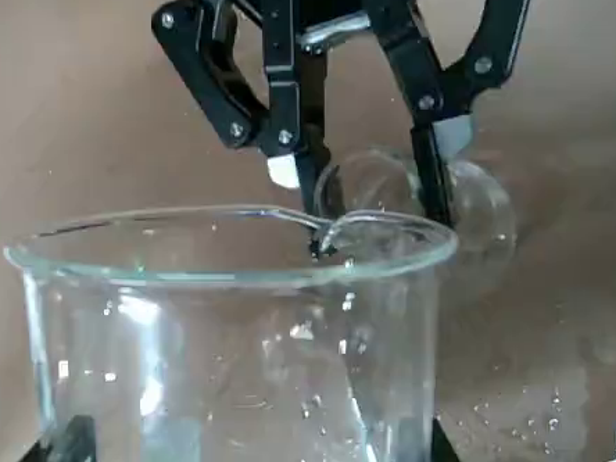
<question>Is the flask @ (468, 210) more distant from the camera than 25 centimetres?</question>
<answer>yes</answer>
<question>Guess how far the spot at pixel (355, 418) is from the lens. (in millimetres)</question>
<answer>about 194 millimetres</answer>
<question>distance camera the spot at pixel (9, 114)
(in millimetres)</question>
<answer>about 441 millimetres</answer>
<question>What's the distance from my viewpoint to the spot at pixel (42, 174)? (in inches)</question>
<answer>about 16.8 inches</answer>
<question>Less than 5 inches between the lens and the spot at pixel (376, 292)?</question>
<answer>no</answer>
